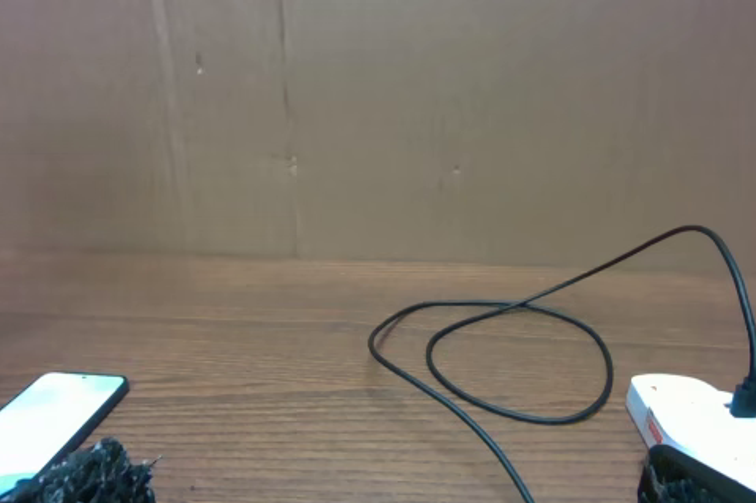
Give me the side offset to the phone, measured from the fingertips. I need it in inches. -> Left: 10 in
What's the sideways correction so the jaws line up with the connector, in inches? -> Right: 8 in
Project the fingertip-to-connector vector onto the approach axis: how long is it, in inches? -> About 7 in
